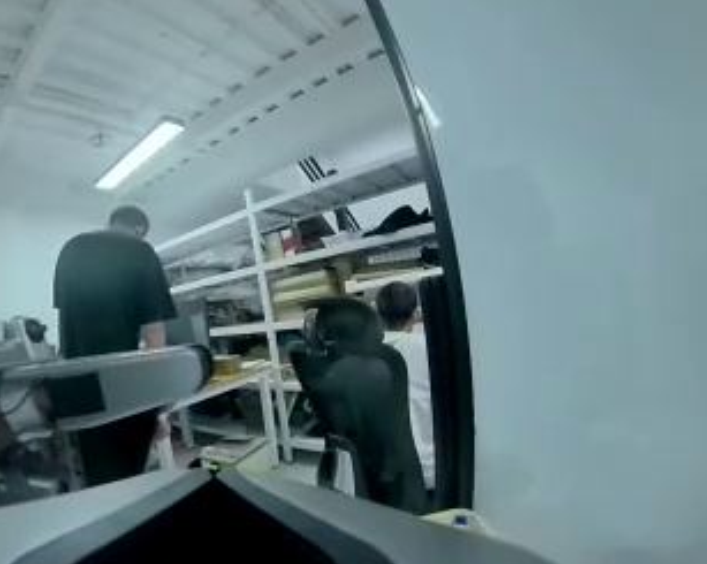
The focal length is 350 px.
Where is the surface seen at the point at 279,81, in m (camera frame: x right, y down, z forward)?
(-0.444, -1.459, 2.337)

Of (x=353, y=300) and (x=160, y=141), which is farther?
(x=160, y=141)

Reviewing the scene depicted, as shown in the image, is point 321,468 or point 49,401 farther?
point 321,468

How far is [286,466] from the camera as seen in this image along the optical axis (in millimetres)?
2193

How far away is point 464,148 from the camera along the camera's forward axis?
0.224 m

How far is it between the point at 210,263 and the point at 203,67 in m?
2.263

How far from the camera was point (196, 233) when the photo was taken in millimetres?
2478

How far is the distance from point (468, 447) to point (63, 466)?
270 millimetres

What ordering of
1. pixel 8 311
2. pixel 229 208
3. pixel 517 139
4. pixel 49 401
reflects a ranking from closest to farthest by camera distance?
1. pixel 49 401
2. pixel 517 139
3. pixel 8 311
4. pixel 229 208

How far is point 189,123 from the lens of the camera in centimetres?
262.6

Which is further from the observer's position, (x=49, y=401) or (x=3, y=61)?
(x=3, y=61)

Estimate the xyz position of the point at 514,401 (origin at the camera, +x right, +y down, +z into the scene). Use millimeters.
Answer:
(99, 69, 211)

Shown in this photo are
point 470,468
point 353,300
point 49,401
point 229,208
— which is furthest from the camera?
point 229,208

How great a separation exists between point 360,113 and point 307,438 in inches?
94.57

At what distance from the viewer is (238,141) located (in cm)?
299.3

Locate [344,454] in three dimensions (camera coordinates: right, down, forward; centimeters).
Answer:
(-0.4, 55.4, 108.7)

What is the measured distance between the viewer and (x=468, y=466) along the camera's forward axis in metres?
0.255

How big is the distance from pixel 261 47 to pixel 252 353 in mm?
2204

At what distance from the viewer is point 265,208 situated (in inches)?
89.34

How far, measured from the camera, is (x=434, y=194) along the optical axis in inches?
10.47

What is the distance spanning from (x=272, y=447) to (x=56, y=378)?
2371 millimetres

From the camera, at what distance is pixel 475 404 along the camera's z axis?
0.830 ft

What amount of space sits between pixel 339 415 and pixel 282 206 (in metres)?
1.587
